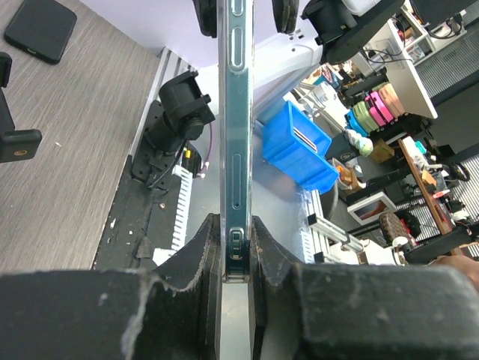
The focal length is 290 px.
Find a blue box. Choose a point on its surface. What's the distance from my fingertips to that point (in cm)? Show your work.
Where the fingertips would meet: pixel (233, 217), depth ≈ 14.9 cm
Blue box: pixel (288, 134), depth ≈ 74.3 cm
Forward = object depth - fingertip depth = 74.3 - 14.9 = 59.4 cm
Right of the fingertips ≈ 12.5 cm
Down from the fingertips ≈ -13.7 cm
Total distance = sqrt(forward^2 + right^2 + down^2) = sqrt(59.4^2 + 12.5^2 + (-13.7)^2) = 62.2 cm
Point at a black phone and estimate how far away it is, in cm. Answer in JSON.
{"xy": [42, 24], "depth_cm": 48.2}
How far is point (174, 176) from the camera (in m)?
0.539
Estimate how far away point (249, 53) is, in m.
0.090
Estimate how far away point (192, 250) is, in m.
0.091
